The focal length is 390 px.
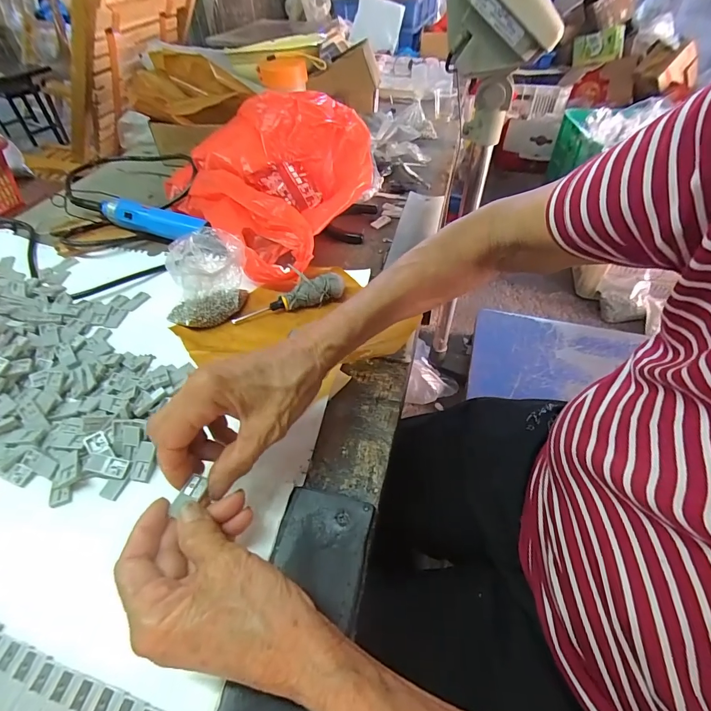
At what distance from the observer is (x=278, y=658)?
17.0 centimetres

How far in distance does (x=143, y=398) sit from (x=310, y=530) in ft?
0.601

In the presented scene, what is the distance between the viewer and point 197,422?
22.7cm

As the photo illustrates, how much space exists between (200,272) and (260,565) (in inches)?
10.81

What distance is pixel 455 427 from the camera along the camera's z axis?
0.445 m

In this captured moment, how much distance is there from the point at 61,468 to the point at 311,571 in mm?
208

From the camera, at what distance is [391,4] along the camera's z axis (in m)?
1.234

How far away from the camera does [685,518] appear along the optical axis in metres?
0.192

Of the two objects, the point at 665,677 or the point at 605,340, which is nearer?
the point at 665,677

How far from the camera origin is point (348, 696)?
167mm

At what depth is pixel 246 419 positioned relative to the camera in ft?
0.768

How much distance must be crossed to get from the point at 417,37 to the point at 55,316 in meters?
1.530

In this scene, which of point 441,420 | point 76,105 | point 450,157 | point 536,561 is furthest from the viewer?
point 76,105

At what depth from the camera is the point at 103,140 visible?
4.104 ft

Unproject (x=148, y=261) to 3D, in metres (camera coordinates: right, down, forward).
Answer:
(-0.269, -0.122, 0.510)

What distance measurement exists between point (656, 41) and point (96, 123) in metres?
2.545

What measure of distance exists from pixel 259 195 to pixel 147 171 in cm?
35.4

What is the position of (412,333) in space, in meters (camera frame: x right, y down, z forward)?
(0.052, -0.021, 0.363)

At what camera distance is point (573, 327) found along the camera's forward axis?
3.934 feet

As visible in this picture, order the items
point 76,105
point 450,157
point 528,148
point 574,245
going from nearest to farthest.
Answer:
1. point 574,245
2. point 450,157
3. point 76,105
4. point 528,148

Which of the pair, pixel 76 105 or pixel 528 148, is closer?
pixel 76 105

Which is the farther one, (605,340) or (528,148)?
(528,148)

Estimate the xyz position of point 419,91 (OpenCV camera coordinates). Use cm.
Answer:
(11.9, -49.5, 73.7)
